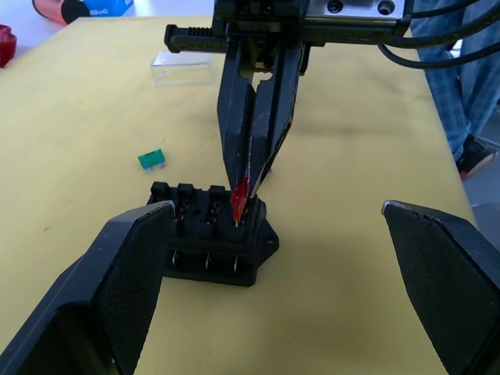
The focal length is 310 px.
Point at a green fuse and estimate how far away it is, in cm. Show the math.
Location: (151, 159)
Opposite edges: (140, 165), (164, 157)
Apparent size = √((164 − 140)² + (165 − 157)²) = 25 px
Real size ≈ 1.8 cm
Depth = focal length × real size ÷ apparent size = 310 × 1.8 ÷ 25 = 22.3 cm
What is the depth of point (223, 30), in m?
0.15
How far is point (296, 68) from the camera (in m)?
0.14
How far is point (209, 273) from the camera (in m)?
0.16
